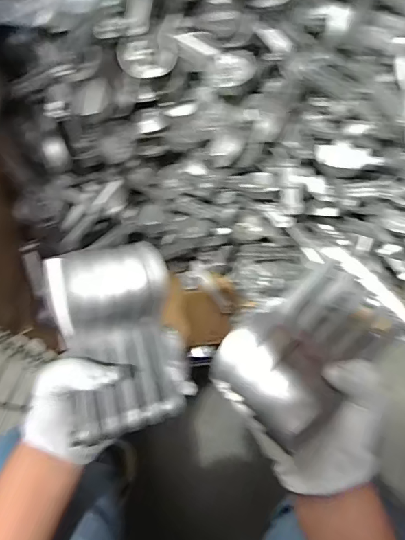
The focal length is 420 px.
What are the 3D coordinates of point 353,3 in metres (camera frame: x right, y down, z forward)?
(0.162, -0.285, 0.447)

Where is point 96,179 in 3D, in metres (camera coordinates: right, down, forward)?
(-0.164, -0.140, 0.648)

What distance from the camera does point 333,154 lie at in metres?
0.509

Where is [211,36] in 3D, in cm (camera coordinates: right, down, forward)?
(1.1, -30.5, 54.8)

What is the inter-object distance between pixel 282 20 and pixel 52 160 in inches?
13.84

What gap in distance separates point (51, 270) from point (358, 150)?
39.0cm

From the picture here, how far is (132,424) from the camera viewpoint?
323 mm

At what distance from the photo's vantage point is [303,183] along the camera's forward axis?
59.2 centimetres

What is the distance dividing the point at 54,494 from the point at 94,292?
6.41 inches

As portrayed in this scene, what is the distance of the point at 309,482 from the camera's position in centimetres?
28.6

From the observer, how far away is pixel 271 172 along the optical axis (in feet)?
1.985

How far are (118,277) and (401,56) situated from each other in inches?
15.80

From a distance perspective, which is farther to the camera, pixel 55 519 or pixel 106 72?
pixel 106 72

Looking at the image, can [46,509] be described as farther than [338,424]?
Yes

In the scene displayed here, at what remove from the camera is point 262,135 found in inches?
22.37

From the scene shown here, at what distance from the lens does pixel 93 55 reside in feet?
1.805

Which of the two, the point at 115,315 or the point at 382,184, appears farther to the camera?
the point at 382,184

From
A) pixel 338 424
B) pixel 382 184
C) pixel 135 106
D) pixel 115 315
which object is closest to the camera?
pixel 338 424

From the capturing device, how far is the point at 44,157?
1.903 ft

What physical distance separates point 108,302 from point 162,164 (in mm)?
405

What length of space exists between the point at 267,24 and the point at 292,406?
47.4 centimetres

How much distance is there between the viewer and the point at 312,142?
1.746 feet

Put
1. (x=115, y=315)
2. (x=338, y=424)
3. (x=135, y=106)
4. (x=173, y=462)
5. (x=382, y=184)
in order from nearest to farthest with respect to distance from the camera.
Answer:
1. (x=338, y=424)
2. (x=115, y=315)
3. (x=382, y=184)
4. (x=135, y=106)
5. (x=173, y=462)
